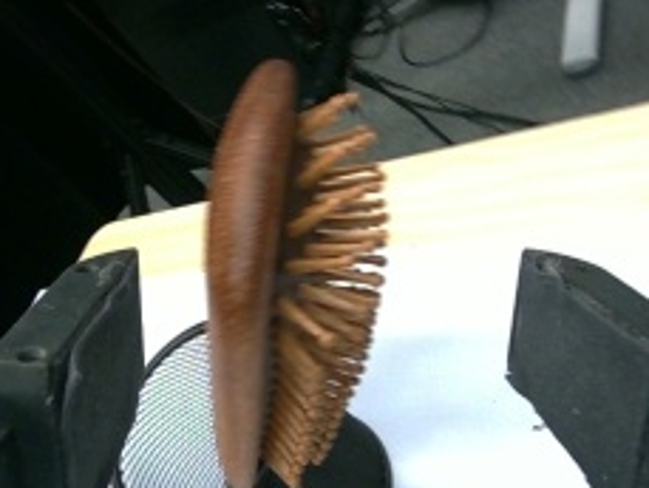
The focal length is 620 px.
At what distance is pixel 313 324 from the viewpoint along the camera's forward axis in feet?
0.409

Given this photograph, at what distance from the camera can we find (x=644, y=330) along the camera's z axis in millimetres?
78

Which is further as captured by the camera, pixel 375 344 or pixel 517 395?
pixel 375 344

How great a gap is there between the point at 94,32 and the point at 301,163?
1482 millimetres

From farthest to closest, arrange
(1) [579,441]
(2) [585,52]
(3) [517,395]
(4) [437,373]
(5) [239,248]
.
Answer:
(2) [585,52], (4) [437,373], (3) [517,395], (5) [239,248], (1) [579,441]

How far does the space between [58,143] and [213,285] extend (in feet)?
5.281

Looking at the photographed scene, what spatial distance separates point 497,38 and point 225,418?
4.972 feet

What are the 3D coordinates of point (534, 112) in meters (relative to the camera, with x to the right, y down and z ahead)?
(0.423, -0.268, 1.291)

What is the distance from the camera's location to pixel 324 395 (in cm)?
14.4

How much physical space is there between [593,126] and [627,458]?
342 mm

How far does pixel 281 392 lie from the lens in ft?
0.492

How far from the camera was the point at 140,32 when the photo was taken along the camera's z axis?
4.887 ft

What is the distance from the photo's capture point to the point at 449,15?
5.453 feet

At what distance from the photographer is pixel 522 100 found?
1.330 metres

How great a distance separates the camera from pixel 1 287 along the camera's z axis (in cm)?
142.2

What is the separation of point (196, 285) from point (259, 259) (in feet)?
1.175

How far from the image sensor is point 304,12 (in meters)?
1.738

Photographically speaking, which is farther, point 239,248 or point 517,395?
point 517,395

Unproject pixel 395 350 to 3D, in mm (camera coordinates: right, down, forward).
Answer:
(37, 57, 333)

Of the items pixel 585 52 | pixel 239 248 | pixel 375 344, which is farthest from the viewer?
pixel 585 52

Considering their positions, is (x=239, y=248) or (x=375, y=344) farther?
(x=375, y=344)

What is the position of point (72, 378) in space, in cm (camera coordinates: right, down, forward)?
(-3.0, 1.6, 7.2)

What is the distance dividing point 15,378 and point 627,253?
29.0 cm
